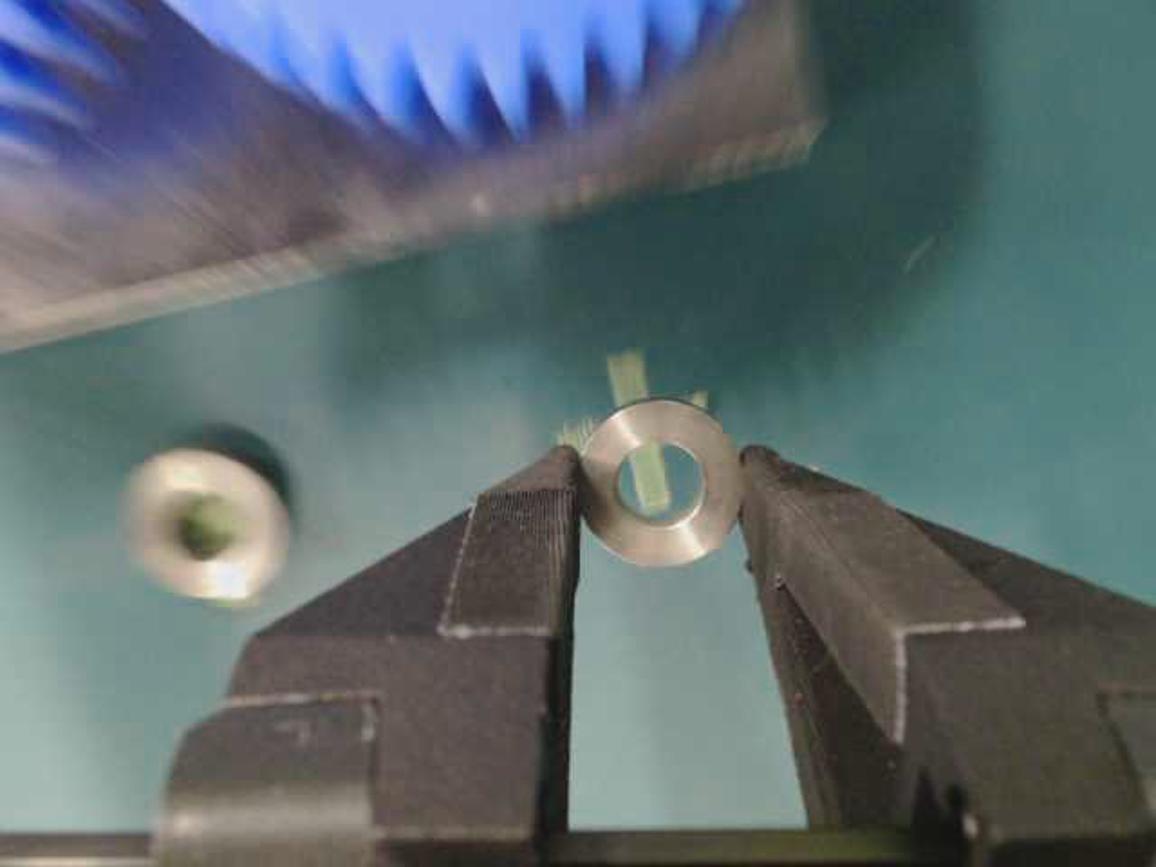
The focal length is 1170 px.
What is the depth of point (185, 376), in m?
0.203
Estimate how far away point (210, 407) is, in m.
0.204
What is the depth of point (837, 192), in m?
0.195
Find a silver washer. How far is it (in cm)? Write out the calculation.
Location: (643, 542)
Opposite edges: (661, 400), (661, 566)
Size in pixels = 566 − 400 = 166 px
True size ≈ 2.3 cm
Distance from the camera = focal length × true size ÷ size in pixels = 1170 × 2.3 ÷ 166 = 16.2 cm
